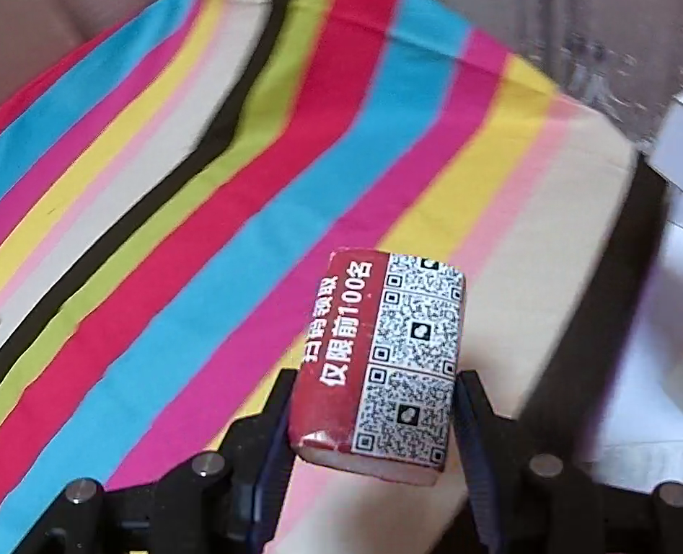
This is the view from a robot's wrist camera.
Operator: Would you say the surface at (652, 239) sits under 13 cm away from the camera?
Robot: No
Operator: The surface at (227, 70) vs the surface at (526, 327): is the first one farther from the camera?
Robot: Yes
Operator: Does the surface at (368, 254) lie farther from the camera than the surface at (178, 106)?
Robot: No
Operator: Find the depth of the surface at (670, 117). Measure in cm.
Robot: 12.8 cm
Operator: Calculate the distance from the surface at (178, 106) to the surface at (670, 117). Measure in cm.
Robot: 43.6 cm
